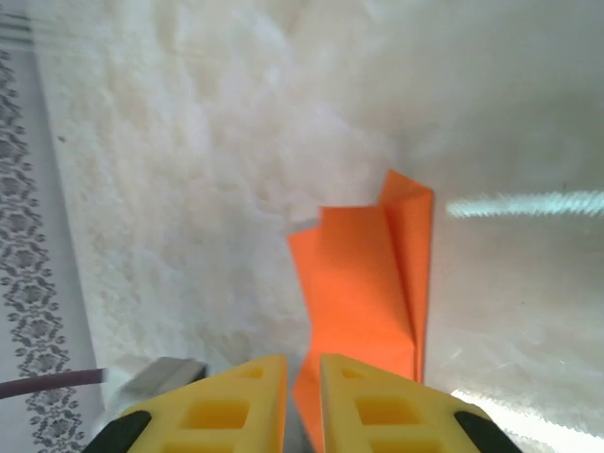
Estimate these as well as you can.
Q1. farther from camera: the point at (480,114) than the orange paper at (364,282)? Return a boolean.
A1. False

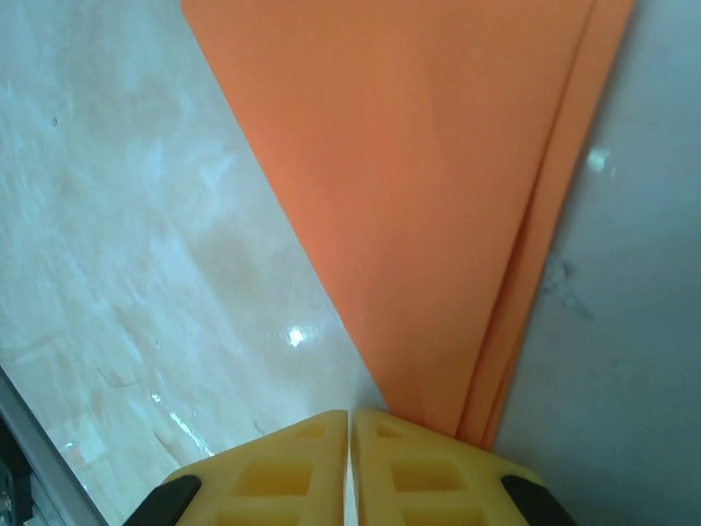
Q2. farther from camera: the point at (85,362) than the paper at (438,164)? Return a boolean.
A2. True

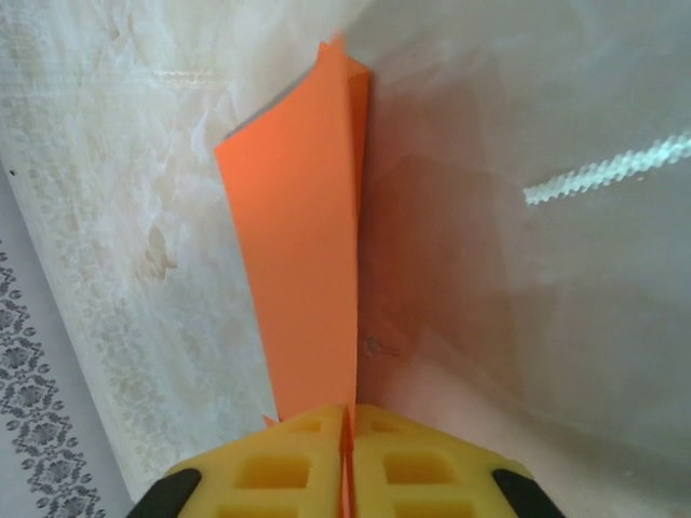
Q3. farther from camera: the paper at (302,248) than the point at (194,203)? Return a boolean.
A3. False

